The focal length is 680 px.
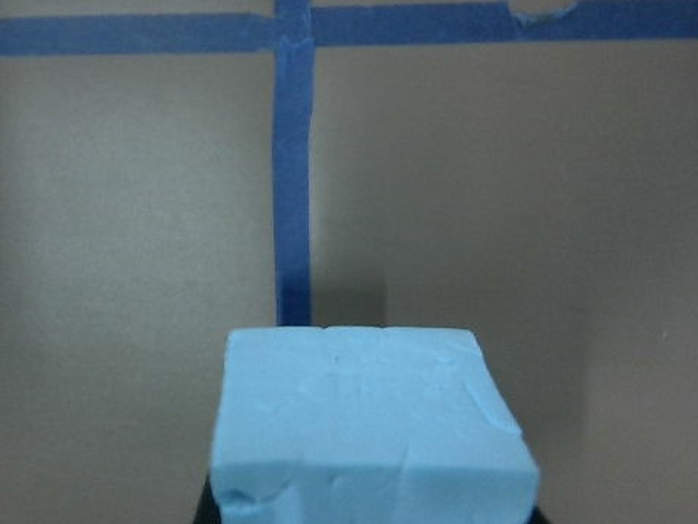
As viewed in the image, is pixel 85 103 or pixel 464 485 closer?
pixel 464 485

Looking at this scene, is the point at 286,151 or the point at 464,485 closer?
the point at 464,485

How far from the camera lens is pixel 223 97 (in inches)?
7.10

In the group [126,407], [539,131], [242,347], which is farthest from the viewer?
[126,407]

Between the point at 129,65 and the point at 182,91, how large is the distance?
16 mm

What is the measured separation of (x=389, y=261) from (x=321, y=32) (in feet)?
0.210

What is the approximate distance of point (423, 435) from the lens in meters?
0.132

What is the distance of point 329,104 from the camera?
180 millimetres

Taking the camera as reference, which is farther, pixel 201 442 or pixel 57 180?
pixel 201 442

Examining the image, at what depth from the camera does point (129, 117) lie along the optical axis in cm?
18.3

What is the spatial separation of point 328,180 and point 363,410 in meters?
0.071

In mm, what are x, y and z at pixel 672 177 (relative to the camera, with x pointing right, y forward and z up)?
(84, 183, 22)

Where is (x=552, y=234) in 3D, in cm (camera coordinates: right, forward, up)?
(5.5, 18.8, 0.7)

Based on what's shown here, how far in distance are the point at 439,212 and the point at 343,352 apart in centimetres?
5.1

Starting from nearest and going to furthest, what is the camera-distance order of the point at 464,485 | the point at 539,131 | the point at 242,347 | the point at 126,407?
the point at 464,485, the point at 242,347, the point at 539,131, the point at 126,407

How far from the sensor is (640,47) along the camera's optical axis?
0.571 feet

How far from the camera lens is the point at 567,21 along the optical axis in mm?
173

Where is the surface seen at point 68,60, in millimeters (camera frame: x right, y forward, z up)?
(-76, 179, 54)

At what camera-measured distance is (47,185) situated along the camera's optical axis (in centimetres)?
18.8

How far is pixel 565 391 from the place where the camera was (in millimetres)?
201

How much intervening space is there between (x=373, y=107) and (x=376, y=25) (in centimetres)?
2.1

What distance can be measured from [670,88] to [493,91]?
44mm

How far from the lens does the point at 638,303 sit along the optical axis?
0.193 meters
